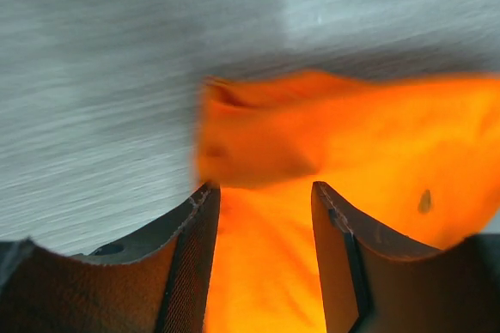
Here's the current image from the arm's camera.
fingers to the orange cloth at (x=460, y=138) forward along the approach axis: 1.5 inches
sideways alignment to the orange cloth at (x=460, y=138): 4.2 inches to the right
